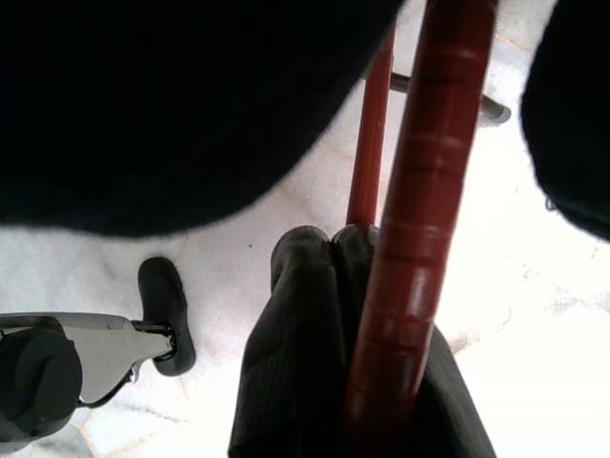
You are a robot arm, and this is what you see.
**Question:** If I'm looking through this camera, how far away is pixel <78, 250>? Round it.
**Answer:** 63cm

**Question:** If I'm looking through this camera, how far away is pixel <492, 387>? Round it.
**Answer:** 58cm

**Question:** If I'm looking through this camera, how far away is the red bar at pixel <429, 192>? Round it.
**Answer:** 6cm

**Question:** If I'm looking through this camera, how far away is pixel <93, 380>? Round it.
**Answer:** 37cm

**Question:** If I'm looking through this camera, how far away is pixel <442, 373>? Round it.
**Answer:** 6cm

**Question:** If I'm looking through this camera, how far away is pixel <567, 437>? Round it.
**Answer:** 57cm

